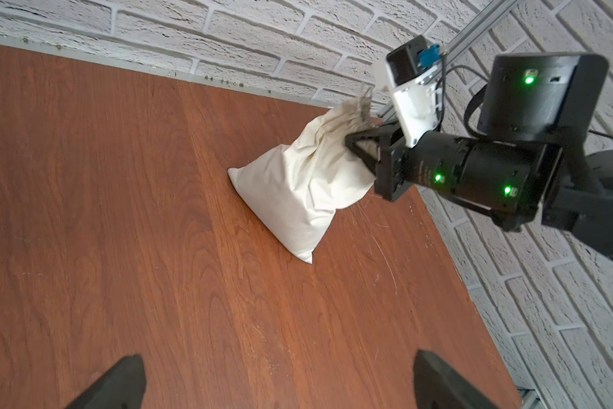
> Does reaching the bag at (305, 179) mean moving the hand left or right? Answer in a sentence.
From the hand's current position, the bag is to the right.
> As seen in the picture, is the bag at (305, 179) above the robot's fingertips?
Yes.
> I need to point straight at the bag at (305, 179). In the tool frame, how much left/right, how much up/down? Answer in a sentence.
It's 3.2 centimetres right and 5.7 centimetres down in the gripper's frame.
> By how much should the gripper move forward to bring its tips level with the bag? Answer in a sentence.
The gripper's remaining advance to be level with the bag is 28.7 centimetres.
